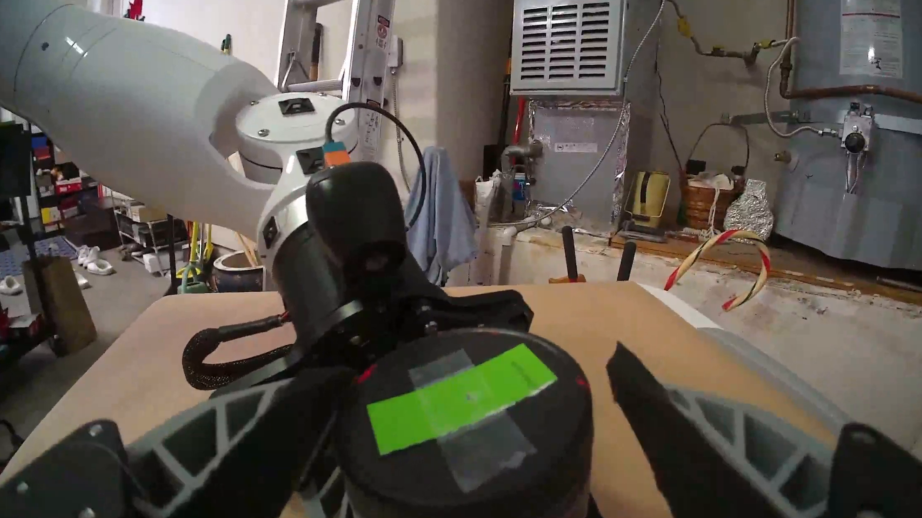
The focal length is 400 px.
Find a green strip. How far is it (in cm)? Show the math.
Location: (463, 398)
Endpoints: (374, 433), (545, 365)
Span in pixels = sqrt((545 - 374)**2 + (433 - 365)**2) = 184 px
Real span ~ 4.6 cm
Distance from the camera = focal length * real span / span in pixels = 400 * 4.6 / 184 = 10.0 cm
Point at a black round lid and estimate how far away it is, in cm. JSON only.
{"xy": [408, 493], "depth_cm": 7.9}
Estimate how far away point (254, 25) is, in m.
1.795
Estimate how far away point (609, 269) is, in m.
1.222
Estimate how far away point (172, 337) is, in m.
0.280
